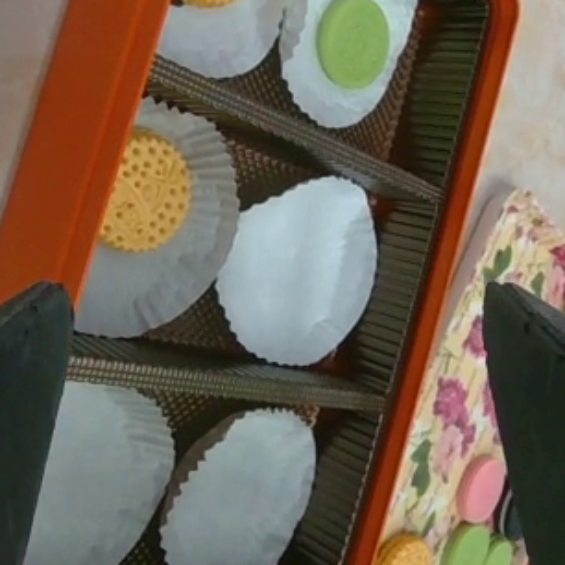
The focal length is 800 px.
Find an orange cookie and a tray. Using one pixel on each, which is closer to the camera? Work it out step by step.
Orange cookie: pixel (148, 202), depth ≈ 31.1 cm
Tray: pixel (405, 130), depth ≈ 42.3 cm
Depths: 31.1 < 42.3
Closer: orange cookie
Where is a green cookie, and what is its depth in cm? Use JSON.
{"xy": [355, 28], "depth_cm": 38.4}
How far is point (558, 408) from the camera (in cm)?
10.8
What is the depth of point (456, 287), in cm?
48.5
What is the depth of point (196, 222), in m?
0.331
